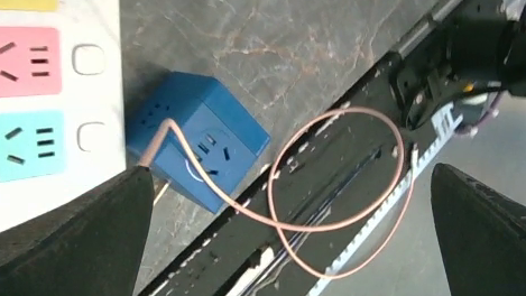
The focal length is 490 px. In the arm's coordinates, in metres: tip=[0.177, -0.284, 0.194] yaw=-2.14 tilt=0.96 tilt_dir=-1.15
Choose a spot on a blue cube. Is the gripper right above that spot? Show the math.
Blue cube: pixel (197, 138)
Going straight down, the gripper lands at: (120, 121)
Gap right in the picture ~ 0.033 m
Gap up in the picture ~ -0.010 m
Picture right, in the arm's axes = (cos(yaw), sin(yaw)) = (cos(-2.14), sin(-2.14)) = (-0.539, -0.842)
Picture up, in the arm's axes = (-sin(yaw), cos(yaw)) = (0.842, -0.539)
Move = gap right * picture right + gap up * picture up = 0.033 * (-0.539, -0.842) + (-0.010) * (0.842, -0.539) = (-0.026, -0.022) m
Goal = tip + move = (0.177, -0.284) + (-0.026, -0.022) = (0.151, -0.306) m
Length of the move = sqrt((-0.026)**2 + (-0.022)**2) = 0.034 m
Lined up (within 0.02 m)? 0.034 >= 0.02, so no
